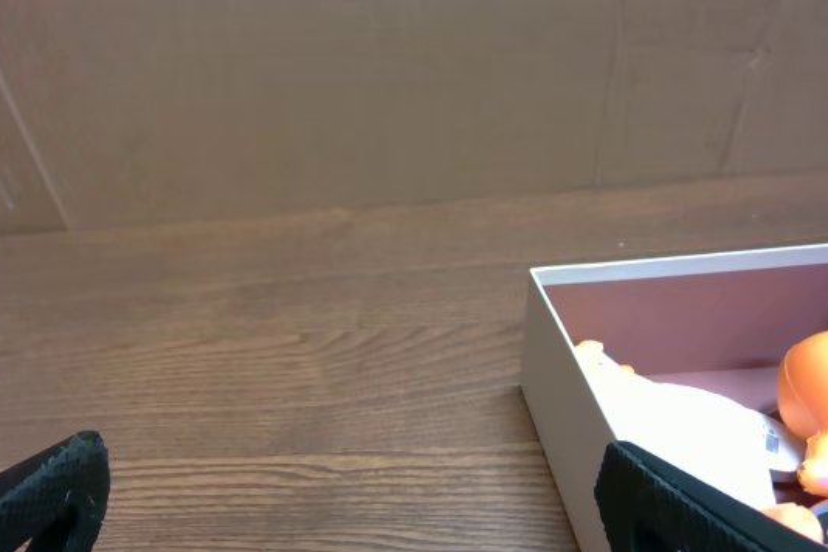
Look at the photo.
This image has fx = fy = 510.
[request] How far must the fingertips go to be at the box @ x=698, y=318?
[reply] 29.4 centimeters
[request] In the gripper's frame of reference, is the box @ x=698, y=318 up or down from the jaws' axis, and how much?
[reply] 8.2 centimeters down
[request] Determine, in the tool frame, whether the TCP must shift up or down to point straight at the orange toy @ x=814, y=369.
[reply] down
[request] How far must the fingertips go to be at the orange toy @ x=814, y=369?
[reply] 27.3 centimeters
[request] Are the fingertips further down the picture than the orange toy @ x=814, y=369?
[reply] yes
